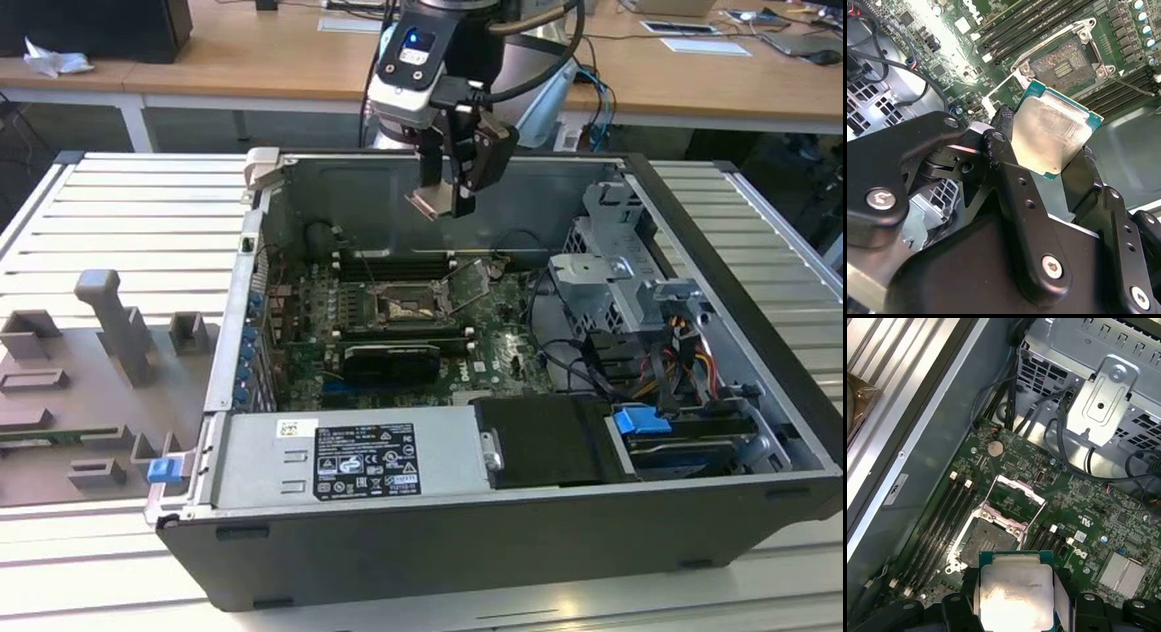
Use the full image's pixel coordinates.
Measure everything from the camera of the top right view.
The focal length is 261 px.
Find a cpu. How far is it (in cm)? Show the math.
Location: (1053, 134)
Edges: (1017, 105), (1077, 153)
Span in pixels = √((1077 − 1017)² + (153 − 105)²) = 77 px
True span ≈ 4.4 cm
Depth = focal length × true span / span in pixels = 261 × 4.4 / 77 = 14.9 cm
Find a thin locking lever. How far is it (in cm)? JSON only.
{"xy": [1137, 89], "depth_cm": 30.0}
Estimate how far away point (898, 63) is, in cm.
28.0
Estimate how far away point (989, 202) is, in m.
0.09
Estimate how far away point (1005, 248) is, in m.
0.07
